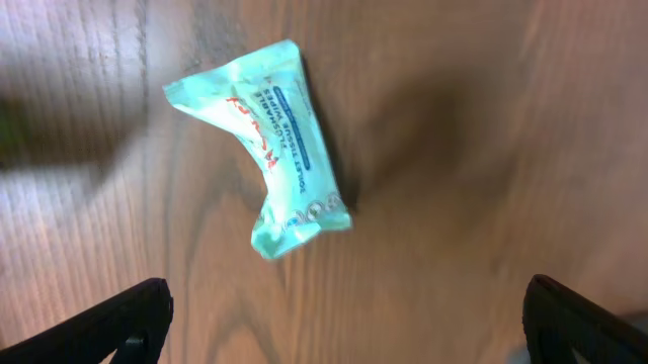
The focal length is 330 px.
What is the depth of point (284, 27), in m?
0.205
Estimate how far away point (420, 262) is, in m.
0.274
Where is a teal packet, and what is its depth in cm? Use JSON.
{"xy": [246, 96], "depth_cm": 16.8}
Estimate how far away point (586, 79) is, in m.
0.257
